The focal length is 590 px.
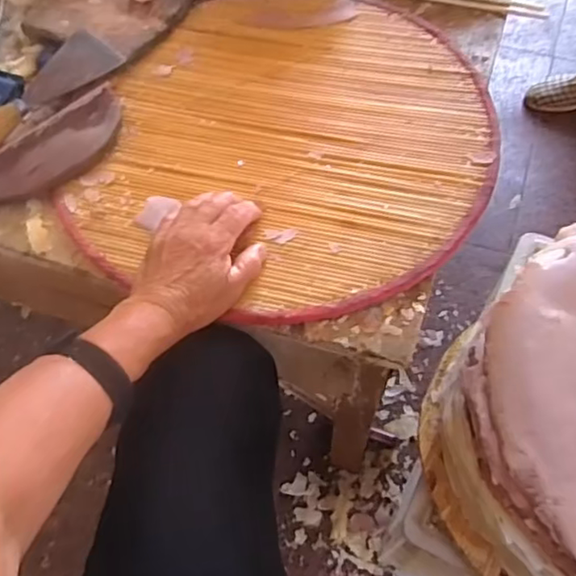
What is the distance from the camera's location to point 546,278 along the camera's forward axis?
533mm

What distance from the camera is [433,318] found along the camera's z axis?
1.002 metres

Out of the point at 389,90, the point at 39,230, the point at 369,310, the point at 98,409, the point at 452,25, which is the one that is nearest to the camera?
the point at 98,409

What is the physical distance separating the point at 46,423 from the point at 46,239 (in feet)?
0.858

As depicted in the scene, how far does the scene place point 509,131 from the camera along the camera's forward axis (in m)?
1.206

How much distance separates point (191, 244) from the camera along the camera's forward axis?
1.575 ft

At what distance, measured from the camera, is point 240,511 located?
449 millimetres

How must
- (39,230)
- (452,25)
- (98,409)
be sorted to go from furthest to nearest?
(452,25), (39,230), (98,409)

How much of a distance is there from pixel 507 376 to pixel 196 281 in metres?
0.278

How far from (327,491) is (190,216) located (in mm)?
535

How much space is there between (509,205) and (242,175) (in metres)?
0.733

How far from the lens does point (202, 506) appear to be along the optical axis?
16.91 inches

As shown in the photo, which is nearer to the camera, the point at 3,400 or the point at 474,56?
the point at 3,400

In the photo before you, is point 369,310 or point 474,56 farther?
point 474,56

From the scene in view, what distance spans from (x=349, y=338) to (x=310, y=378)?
127mm

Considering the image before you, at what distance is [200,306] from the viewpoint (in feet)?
1.532

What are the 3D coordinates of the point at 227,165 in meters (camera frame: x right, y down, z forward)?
(-0.059, -0.119, 0.581)

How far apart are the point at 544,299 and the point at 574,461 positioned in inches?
5.69

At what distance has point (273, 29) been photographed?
68.2 cm

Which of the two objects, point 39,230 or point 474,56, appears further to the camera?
point 474,56

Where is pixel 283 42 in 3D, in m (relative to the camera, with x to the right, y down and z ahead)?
(-0.005, -0.272, 0.671)

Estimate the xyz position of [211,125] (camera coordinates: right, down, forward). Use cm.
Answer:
(-7.8, -16.5, 61.2)

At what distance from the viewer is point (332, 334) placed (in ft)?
1.609
